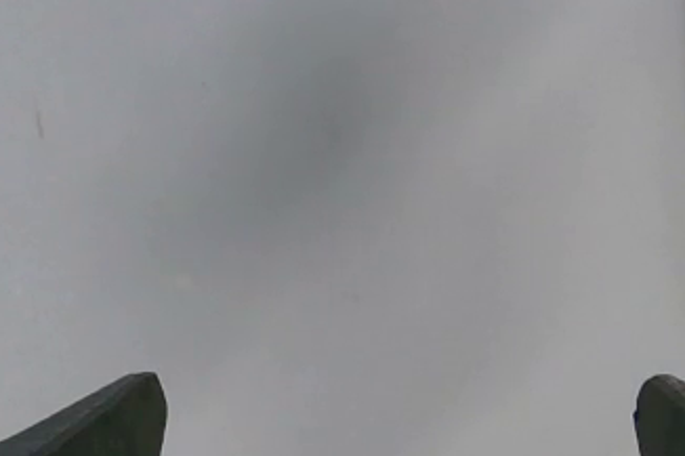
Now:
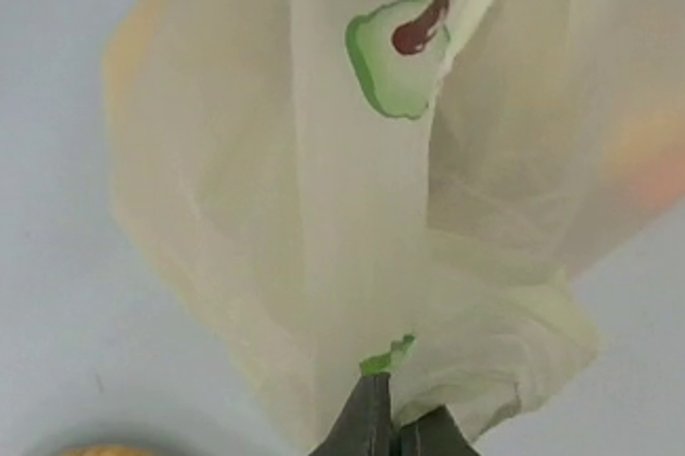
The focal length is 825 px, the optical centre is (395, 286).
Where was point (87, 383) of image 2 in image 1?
[20, 135]
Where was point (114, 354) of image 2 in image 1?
[68, 101]
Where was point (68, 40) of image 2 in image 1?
out of view
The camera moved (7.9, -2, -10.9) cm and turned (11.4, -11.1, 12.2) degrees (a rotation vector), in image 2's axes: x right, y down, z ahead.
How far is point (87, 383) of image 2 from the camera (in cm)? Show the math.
Match in image 1: (20, 135)
Lens distortion: small
With the camera's turn undone = (20, 135) rotated by (-11.4, 11.1, -12.2) degrees = (196, 365)
Parallax in x = 196 - 87 = 109 px
Pixels from centre = 196 - 395 = -199 px
Depth = (focal length × move right - pixels from centre × move ahead) / parallax = (825 × 7.9 - (-199) × (-10.9)) / 109 = (6517.5 - 2169.1) / 109 = 4348.4 / 109 = 39.9 cm
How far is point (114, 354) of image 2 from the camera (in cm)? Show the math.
Match in image 1: (68, 101)
Lens distortion: small
With the camera's turn undone = (68, 101) rotated by (-11.4, 11.1, -12.2) degrees = (233, 324)
Parallax in x = 233 - 114 = 119 px
Pixels from centre = 233 - 395 = -162 px
Depth = (focal length × move right - pixels from centre × move ahead) / parallax = (825 × 7.9 - (-162) × (-10.9)) / 119 = (6517.5 - 1765.8) / 119 = 4751.7 / 119 = 39.9 cm
